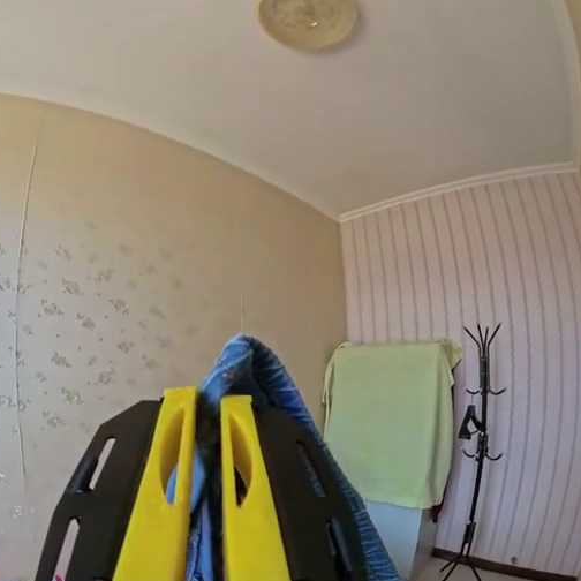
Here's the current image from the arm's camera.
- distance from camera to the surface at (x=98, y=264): 1.68 m
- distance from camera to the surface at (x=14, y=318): 1.24 m
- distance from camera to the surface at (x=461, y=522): 2.29 m
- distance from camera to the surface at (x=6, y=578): 0.73 m
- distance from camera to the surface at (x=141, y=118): 2.09 m
